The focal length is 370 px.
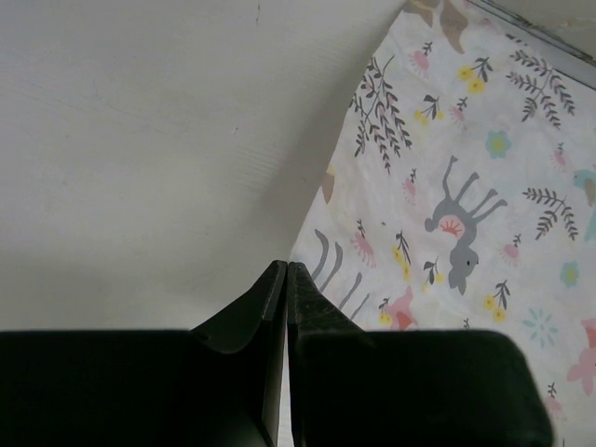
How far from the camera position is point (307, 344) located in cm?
3.4

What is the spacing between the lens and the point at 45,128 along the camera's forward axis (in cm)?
24.9

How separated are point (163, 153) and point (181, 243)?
0.067 meters

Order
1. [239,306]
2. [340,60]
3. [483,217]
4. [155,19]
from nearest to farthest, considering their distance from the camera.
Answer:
1. [239,306]
2. [155,19]
3. [340,60]
4. [483,217]

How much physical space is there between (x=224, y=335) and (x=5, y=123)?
10.47 inches

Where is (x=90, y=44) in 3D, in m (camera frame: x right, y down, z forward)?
(-0.149, -0.131, 0.255)

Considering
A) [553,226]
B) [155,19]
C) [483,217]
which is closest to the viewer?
[155,19]

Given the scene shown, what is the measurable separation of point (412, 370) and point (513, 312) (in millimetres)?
356

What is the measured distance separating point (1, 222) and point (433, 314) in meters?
0.321

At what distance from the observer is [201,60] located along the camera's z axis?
0.895 ft

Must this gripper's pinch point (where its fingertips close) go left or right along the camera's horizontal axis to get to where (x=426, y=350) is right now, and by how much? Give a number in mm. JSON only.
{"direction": "right", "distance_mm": 17}

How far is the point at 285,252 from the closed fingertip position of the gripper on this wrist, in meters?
0.136

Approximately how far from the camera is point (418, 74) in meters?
0.312

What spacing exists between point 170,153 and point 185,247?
7.0cm

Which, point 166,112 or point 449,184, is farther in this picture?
point 449,184

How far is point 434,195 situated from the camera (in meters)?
0.303

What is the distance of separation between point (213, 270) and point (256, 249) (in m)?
0.036

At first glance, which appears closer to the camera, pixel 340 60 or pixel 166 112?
pixel 166 112

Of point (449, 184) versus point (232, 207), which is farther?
point (449, 184)

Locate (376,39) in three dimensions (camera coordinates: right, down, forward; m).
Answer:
(0.065, -0.161, 0.307)

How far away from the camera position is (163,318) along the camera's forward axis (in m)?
0.266

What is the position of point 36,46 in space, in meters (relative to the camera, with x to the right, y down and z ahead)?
(-0.181, -0.125, 0.248)

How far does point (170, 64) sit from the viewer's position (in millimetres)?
268

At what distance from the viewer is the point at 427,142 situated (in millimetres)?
306

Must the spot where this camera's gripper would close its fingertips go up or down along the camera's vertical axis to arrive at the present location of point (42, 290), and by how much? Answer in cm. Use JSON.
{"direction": "down", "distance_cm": 2.6}

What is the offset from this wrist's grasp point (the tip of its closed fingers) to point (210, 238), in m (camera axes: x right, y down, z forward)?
(-0.062, -0.009, 0.124)

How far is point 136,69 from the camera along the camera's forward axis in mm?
262
